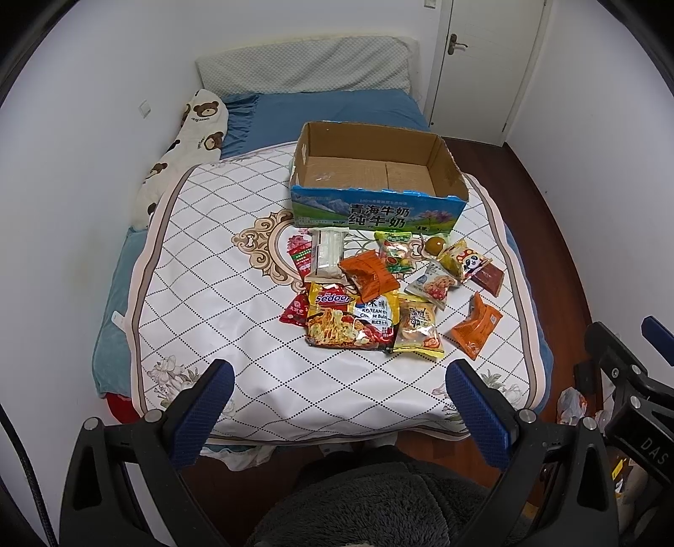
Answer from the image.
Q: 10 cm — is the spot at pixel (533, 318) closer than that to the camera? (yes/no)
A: no
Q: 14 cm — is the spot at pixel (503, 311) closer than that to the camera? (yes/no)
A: no
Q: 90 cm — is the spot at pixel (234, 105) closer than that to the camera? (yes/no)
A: no
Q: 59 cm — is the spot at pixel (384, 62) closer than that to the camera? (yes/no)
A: no
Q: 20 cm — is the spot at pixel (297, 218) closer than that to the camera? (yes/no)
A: no
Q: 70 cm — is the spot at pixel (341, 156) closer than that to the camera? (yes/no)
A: yes
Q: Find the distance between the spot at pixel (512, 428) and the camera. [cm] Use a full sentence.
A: The z-distance from the camera to the spot at pixel (512, 428) is 6.1 cm.
